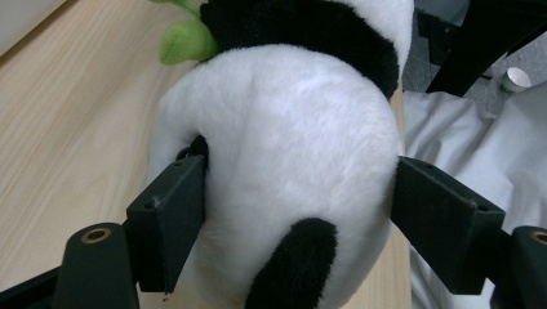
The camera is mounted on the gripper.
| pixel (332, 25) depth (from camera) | 4.6 inches |
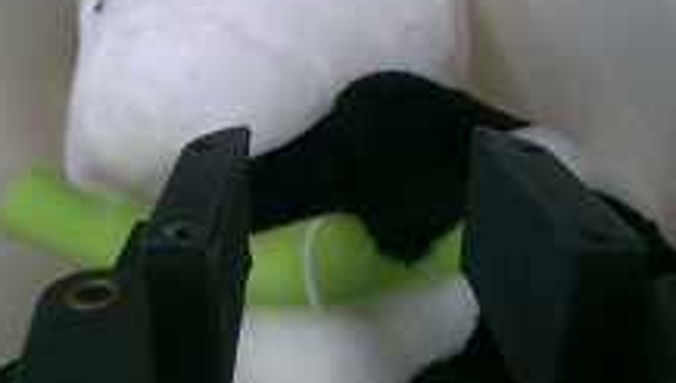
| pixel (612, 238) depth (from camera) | 2.9 inches |
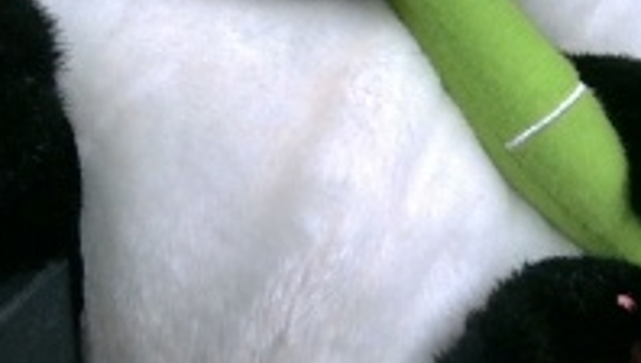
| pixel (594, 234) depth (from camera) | 4.0 inches |
